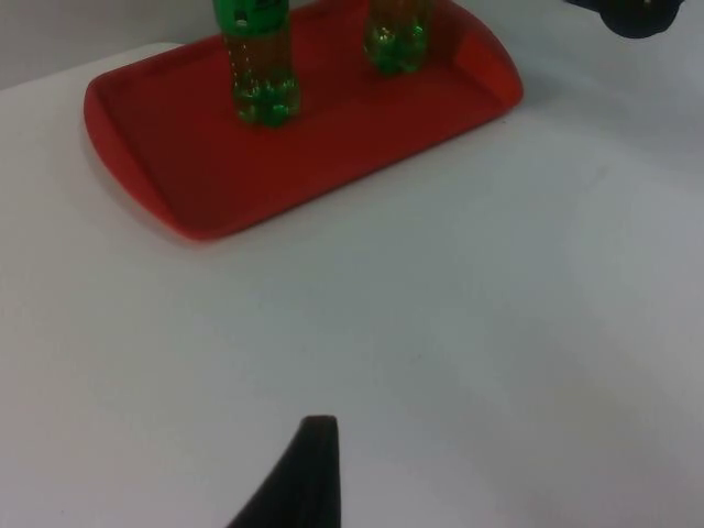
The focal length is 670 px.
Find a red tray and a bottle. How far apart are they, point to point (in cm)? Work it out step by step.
Red tray: at (213, 175), depth ≈ 57.2 cm
Bottle: at (255, 28), depth ≈ 53.5 cm
Difference across the image ≈ 11.8 cm
Depth difference = 57.2 - 53.5 = 3.7 cm
Distance = √(difference across the image² + depth difference²) = √(11.8² + 3.7²) = 12.4 cm
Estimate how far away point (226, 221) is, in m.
0.534
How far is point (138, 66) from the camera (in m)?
0.660
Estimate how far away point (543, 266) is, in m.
0.508
